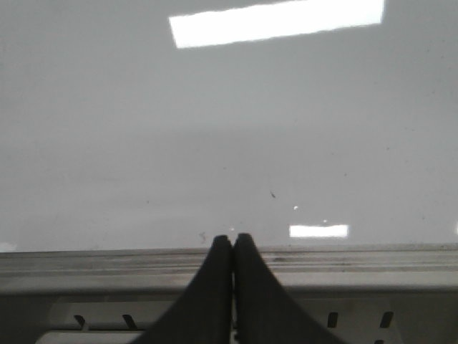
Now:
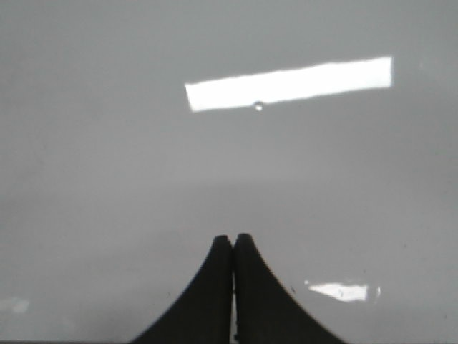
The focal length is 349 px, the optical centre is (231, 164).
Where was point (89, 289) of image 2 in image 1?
[61, 203]
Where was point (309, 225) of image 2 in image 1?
[292, 134]
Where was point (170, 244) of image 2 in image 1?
[146, 156]
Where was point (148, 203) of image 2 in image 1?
[120, 113]
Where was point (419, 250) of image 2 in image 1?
[405, 158]
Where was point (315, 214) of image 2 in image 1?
[299, 123]
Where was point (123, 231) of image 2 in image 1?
[95, 143]
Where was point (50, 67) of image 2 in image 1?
out of view
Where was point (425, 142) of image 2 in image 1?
[420, 45]
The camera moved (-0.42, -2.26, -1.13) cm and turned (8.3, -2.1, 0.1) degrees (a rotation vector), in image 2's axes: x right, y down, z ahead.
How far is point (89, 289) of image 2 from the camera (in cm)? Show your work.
In image 1: (61, 203)
Lens distortion: small
Corrected for the turn = (61, 203) rotated by (-8.3, 2.1, -0.1) degrees = (72, 255)
Parallax in y = 255 − 289 = -34 px
Pixels from centre = 255 − 164 = 91 px
Depth = (focal length × move down − pixels from centre × move ahead) ÷ parallax = (349 × (-2.26) − 91 × (-1.13)) ÷ (-34) = (-788.74 − (-102.83)) ÷ (-34) = -685.91 ÷ (-34) = 20.2 cm
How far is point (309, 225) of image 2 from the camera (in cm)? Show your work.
In image 1: (292, 134)
Lens distortion: small
Corrected for the turn = (292, 134) rotated by (-8.3, 2.1, -0.1) degrees = (305, 185)
Parallax in y = 185 − 225 = -40 px
Pixels from centre = 185 − 164 = 21 px
Depth = (focal length × move down − pixels from centre × move ahead) ÷ parallax = (349 × (-2.26) − 21 × (-1.13)) ÷ (-40) = (-788.74 − (-23.73)) ÷ (-40) = -765.01 ÷ (-40) = 19.1 cm
